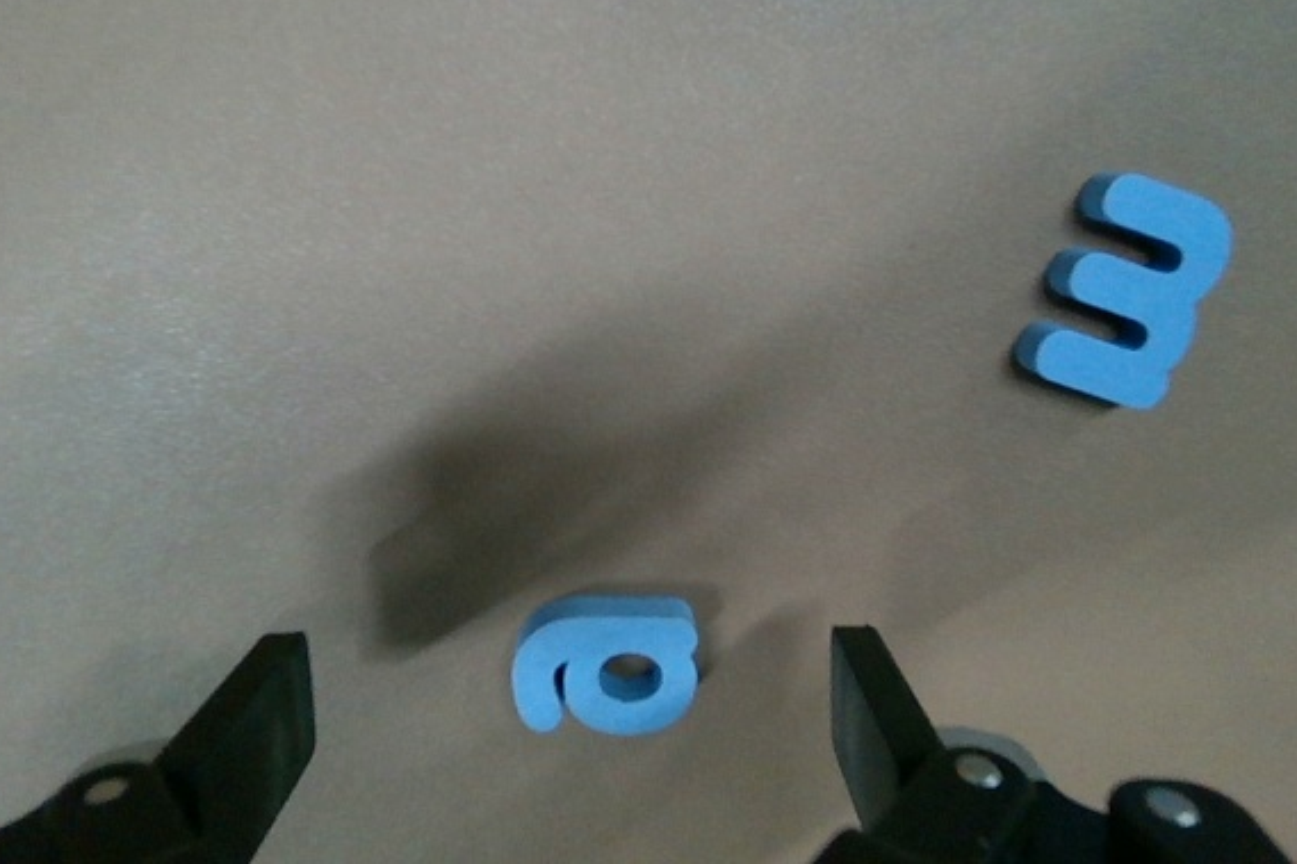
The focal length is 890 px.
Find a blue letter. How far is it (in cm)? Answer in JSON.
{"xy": [573, 637], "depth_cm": 15.3}
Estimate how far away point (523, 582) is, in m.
0.161
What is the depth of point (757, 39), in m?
0.144
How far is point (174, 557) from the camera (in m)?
0.160
